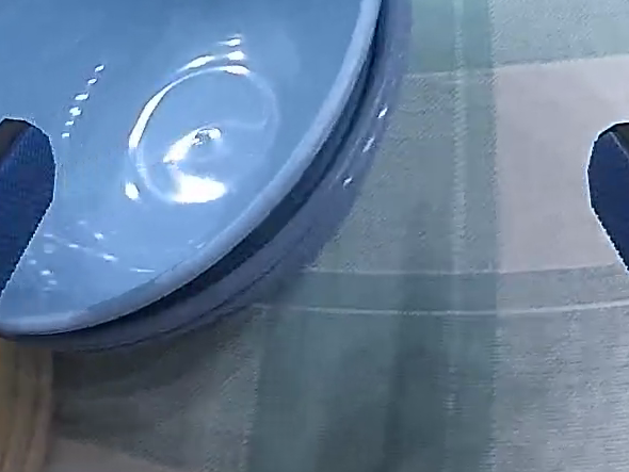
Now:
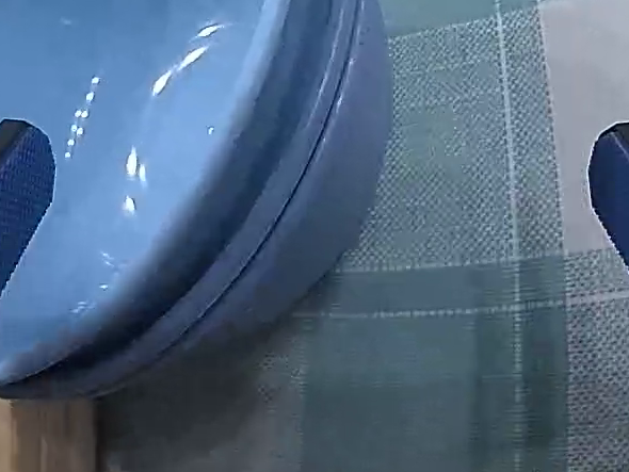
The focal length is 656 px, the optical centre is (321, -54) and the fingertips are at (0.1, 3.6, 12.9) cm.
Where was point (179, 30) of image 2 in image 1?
[175, 38]
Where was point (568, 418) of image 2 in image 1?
[493, 410]
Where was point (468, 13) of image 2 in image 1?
[432, 66]
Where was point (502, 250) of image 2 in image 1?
[445, 265]
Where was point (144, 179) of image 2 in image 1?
[142, 170]
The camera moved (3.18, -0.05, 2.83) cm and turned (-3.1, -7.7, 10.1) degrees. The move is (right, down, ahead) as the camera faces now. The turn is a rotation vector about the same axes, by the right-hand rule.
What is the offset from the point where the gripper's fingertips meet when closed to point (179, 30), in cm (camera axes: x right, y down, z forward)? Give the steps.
Same point in image 1: (175, 38)
Lens distortion: small
Without the rotation = (175, 38) rotated by (3.1, 7.7, -10.1) degrees = (280, 17)
Shift in x = 280 - 179 = 101 px
Pixels from centre = 280 - 321 = -41 px
Depth = (focal length × move right - pixels from centre × move ahead) / shift = (656 × 3.18 - (-41) × 2.83) / 101 = (2086.08 - (-116.03)) / 101 = 2202.11 / 101 = 21.8 cm
Right of the camera ≈ -4.9 cm
Down from the camera ≈ 2.9 cm
From the fingertips = (right, down, depth) - fingertips = (-4.9, 2.9, 21.8) - (0.1, 3.6, 12.9) = (-5.0, -0.7, 8.9) cm
Is that point where the fingertips would close? no
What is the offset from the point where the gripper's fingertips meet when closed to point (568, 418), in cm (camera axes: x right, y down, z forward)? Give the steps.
Same point in image 1: (493, 410)
Lens distortion: significant, but it mostly cancels in the depth
Without the rotation = (493, 410) rotated by (3.1, 7.7, -10.1) degrees = (662, 336)
Shift in x = 662 - 568 = 94 px
Pixels from centre = 662 - 321 = 341 px
Depth = (focal length × move right - pixels from centre × move ahead) / shift = (656 × 3.18 - 341 × 2.83) / 94 = (2086.08 - 965.03) / 94 = 1121.05 / 94 = 11.9 cm
Right of the camera ≈ 6.0 cm
Down from the camera ≈ 11.4 cm
From the fingertips = (right, down, depth) - fingertips = (6.0, 11.4, 11.9) - (0.1, 3.6, 12.9) = (5.9, 7.8, -1.0) cm
Is that point where the fingertips would close? no
